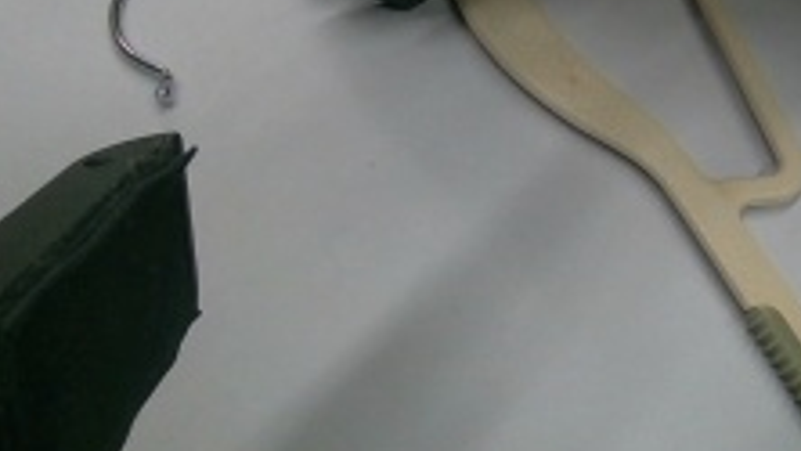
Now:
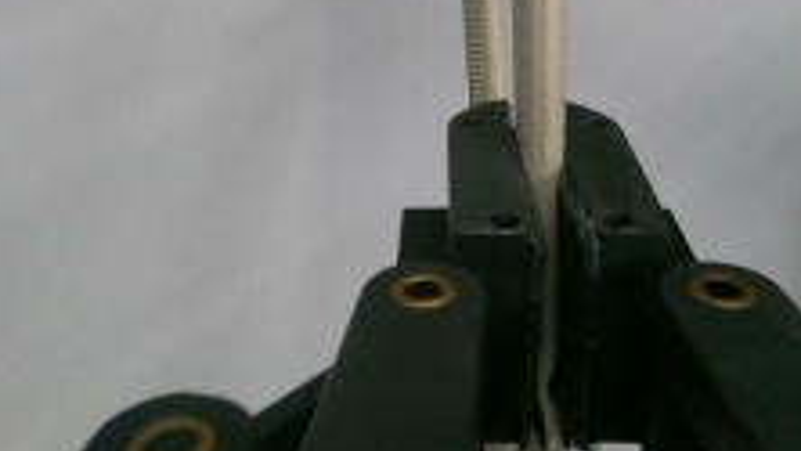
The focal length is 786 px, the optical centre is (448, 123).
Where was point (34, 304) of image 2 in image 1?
out of view
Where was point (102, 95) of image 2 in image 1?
out of view
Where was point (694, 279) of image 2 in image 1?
on the gripper
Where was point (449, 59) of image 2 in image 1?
out of view
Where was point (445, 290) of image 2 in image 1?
on the gripper
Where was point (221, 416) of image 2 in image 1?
on the gripper
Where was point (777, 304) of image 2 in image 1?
on the gripper
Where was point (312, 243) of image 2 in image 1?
out of view
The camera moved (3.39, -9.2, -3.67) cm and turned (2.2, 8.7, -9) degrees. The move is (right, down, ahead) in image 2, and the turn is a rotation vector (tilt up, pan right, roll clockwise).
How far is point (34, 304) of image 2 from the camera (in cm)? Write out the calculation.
Match in image 1: out of view, so can't triangulate
Depth ≈ 22.4 cm
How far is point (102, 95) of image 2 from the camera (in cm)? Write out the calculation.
Match in image 1: out of view, so can't triangulate
Depth ≈ 27.1 cm
